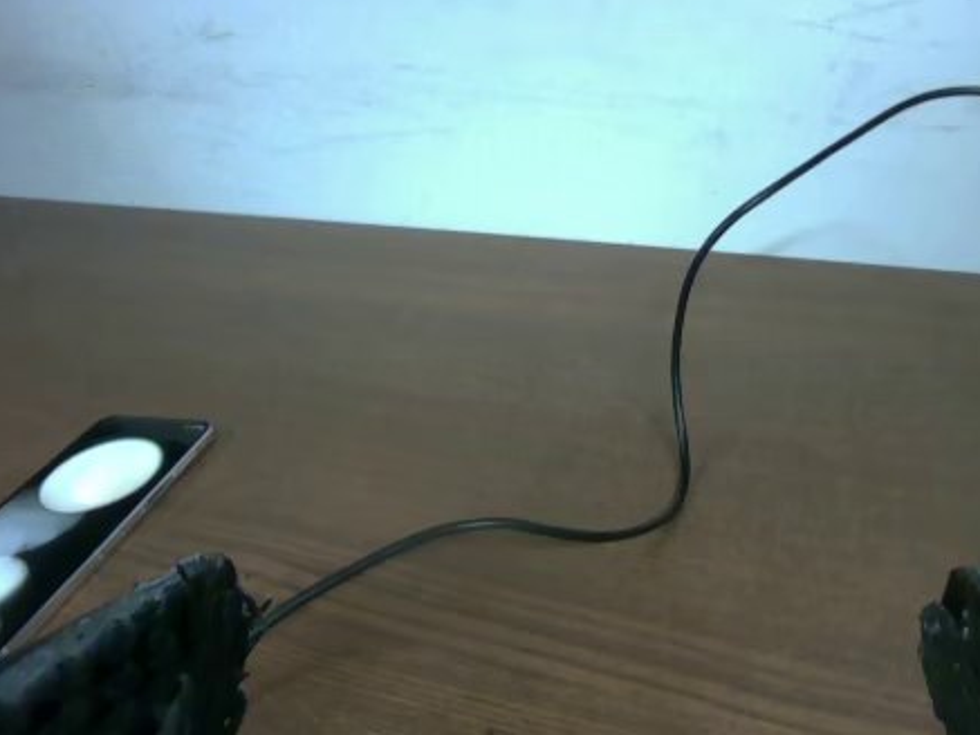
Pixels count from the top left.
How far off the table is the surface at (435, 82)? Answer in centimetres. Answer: Its height is 13.6 cm.
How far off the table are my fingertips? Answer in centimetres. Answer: The tips are 17.0 cm up.
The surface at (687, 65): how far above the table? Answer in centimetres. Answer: Its height is 15.4 cm.
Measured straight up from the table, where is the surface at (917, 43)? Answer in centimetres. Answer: It's 17.4 cm up.
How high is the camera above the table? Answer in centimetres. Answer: It's 24.6 cm up.
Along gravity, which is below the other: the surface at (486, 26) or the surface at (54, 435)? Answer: The surface at (54, 435) is lower.
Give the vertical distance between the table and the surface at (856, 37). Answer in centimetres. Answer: It's 17.7 cm up.
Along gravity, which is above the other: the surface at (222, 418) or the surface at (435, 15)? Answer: It's the surface at (435, 15).
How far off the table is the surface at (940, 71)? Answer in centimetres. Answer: Its height is 15.5 cm.
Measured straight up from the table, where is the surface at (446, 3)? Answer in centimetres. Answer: It's 19.9 cm up.
